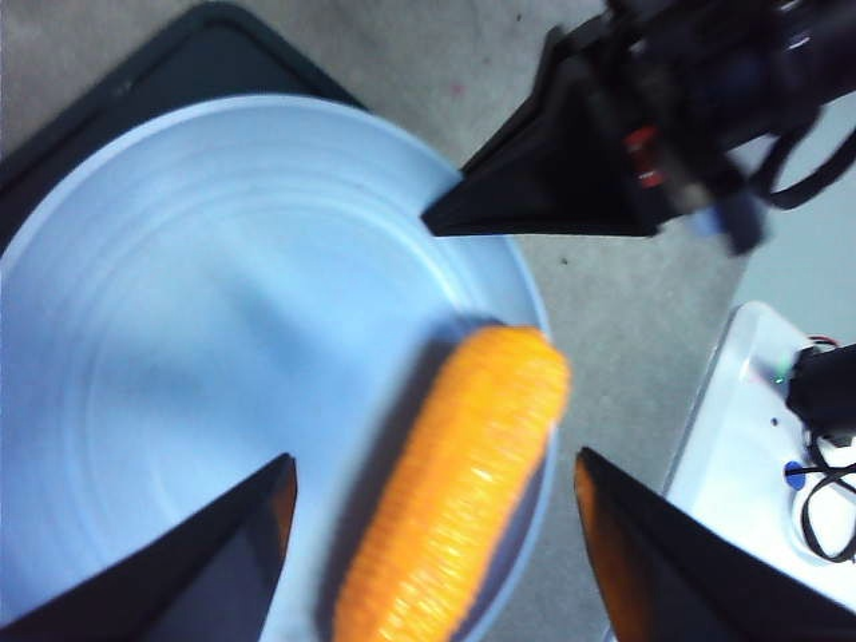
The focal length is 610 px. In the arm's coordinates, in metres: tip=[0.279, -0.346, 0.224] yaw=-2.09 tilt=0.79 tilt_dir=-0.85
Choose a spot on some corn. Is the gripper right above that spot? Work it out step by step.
Corn: at (495, 404)
Spot straight below the gripper: (313, 526)
Offset right in the picture: about 0.053 m
Offset up in the picture: about 0.040 m
Picture right, in the arm's axes = (cos(yaw), sin(yaw)) = (cos(-2.09), sin(-2.09)) = (-0.496, -0.868)
Picture up, in the arm's axes = (-sin(yaw), cos(yaw)) = (0.868, -0.496)
Move = offset right * picture right + offset up * picture up = 0.053 * (-0.496, -0.868) + 0.040 * (0.868, -0.496) = (0.008, -0.066) m
New position = tip + move = (0.279, -0.346) + (0.008, -0.066) = (0.287, -0.412) m
Length of the move = sqrt(0.008^2 + (-0.066)^2) = 0.066 m
Lined up (within 0.02 m)? 0.066 >= 0.02, so no
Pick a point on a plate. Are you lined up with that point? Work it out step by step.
Plate: at (233, 294)
Spot straight below the gripper: (313, 526)
Offset right in the picture: about -0.048 m
Offset up in the picture: about 0.080 m
Picture right, in the arm's axes = (cos(yaw), sin(yaw)) = (cos(-2.09), sin(-2.09)) = (-0.496, -0.868)
Picture up, in the arm's axes = (-sin(yaw), cos(yaw)) = (0.868, -0.496)
Move = offset right * picture right + offset up * picture up = -0.048 * (-0.496, -0.868) + 0.080 * (0.868, -0.496) = (0.093, 0.002) m
New position = tip + move = (0.279, -0.346) + (0.093, 0.002) = (0.372, -0.344) m
Length of the move = sqrt(0.093^2 + 0.002^2) = 0.093 m
Lined up (within 0.02 m)? 0.093 >= 0.02, so no
